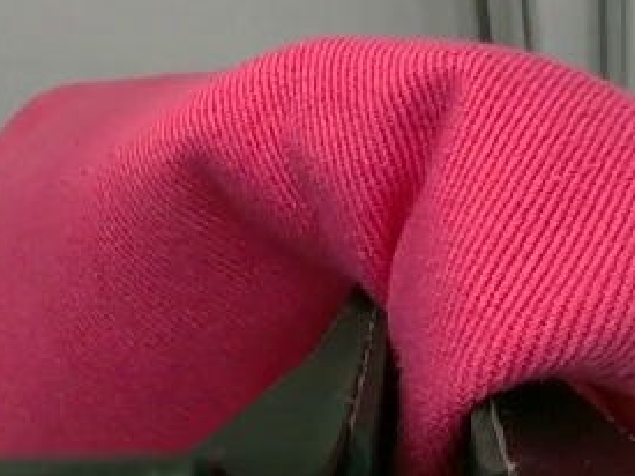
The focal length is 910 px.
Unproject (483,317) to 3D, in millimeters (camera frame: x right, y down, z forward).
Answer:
(17, 8, 90)

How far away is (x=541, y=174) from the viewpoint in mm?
97

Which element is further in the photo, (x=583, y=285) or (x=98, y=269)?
(x=98, y=269)

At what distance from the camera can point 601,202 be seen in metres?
0.095

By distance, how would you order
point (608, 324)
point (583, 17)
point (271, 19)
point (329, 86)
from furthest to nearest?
1. point (583, 17)
2. point (271, 19)
3. point (329, 86)
4. point (608, 324)

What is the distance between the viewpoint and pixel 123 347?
0.140 metres

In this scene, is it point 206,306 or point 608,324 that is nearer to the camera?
point 608,324

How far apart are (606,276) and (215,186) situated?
0.059 meters

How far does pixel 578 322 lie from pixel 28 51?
28.2 centimetres

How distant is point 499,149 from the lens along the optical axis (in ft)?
0.327

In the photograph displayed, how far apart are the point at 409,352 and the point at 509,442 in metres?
0.021

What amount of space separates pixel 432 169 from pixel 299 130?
20mm

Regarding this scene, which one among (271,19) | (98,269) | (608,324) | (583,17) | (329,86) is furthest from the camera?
(583,17)

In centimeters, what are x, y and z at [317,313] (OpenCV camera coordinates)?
(0.0, 1.1, 13.5)

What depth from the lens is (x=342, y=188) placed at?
110 millimetres

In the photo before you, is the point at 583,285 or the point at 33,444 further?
the point at 33,444

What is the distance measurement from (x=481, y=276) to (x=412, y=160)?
23 millimetres

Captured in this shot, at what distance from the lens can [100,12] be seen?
34.7cm

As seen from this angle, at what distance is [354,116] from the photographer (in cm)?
11.2

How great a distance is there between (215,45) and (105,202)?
0.887ft

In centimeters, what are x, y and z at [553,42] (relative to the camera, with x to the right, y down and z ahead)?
(19.8, -16.4, 73.3)

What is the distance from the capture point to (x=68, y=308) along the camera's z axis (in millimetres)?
141

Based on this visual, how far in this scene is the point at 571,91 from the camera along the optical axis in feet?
0.343
